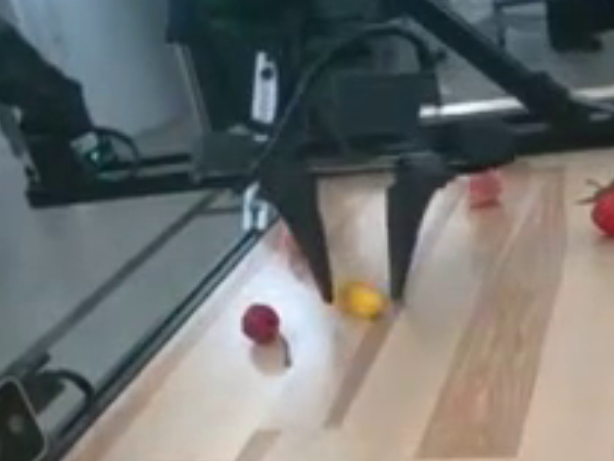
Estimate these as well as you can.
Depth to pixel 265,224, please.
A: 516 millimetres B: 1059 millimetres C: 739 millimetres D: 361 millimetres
C
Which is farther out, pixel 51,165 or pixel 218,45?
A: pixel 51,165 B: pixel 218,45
A
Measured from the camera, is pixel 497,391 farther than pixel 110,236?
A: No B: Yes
A
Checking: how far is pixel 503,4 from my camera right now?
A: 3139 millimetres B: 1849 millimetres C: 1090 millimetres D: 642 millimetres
C
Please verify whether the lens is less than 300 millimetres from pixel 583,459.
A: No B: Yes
A
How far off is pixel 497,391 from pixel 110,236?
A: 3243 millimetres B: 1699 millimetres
A
